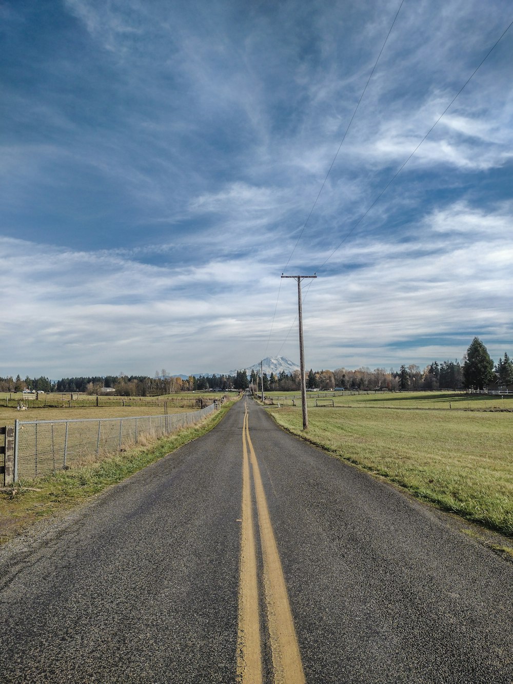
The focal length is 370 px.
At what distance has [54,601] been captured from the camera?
11.2 ft

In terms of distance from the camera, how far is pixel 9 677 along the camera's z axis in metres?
2.45

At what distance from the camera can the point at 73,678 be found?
2.44 metres

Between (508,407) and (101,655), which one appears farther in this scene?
(508,407)

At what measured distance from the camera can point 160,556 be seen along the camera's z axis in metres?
4.41

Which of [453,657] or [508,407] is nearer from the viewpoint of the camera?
[453,657]

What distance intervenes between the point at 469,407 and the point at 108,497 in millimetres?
64814

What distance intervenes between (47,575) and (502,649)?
424 cm

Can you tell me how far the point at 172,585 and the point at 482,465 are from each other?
13.6m

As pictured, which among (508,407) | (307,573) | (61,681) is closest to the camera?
(61,681)

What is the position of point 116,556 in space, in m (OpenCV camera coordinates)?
(-1.68, 2.57, 4.45)

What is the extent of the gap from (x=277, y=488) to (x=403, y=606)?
4.92 metres

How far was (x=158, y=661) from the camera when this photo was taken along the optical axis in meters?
2.57

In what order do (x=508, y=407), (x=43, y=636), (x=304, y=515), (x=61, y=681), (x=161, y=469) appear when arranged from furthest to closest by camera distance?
1. (x=508, y=407)
2. (x=161, y=469)
3. (x=304, y=515)
4. (x=43, y=636)
5. (x=61, y=681)

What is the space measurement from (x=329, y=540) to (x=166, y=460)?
8790 millimetres

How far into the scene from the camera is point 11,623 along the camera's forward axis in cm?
308

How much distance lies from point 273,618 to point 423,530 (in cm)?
324

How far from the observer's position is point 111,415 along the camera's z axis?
167 ft

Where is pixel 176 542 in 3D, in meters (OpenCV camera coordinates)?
(-1.05, 2.62, 4.86)

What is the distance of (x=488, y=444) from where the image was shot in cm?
2306

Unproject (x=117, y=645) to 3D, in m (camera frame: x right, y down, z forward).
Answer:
(-1.04, 2.26, 2.77)

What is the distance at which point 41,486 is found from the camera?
8516 millimetres

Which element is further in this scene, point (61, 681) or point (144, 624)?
point (144, 624)
